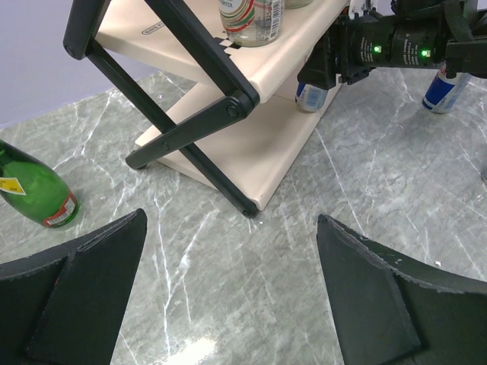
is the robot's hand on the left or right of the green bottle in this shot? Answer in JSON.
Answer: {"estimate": "right"}
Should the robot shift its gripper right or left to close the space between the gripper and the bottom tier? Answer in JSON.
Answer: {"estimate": "right"}
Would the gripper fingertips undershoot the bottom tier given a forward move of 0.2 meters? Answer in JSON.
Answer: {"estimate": true}
